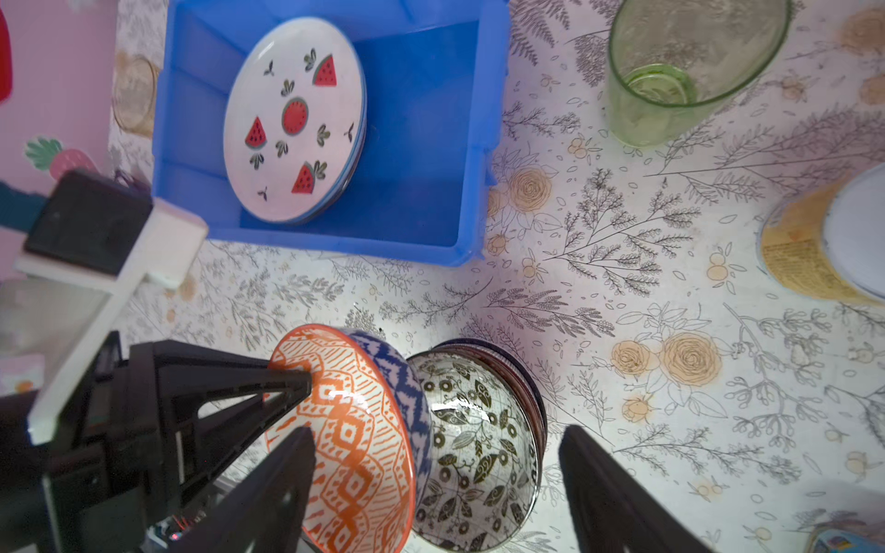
sideways and up-down fingertip shift to the watermelon plate near (292, 119) - left: 15.7 cm, then up: 7.2 cm
the watermelon plate near (292, 119) z-depth - 34.6 cm
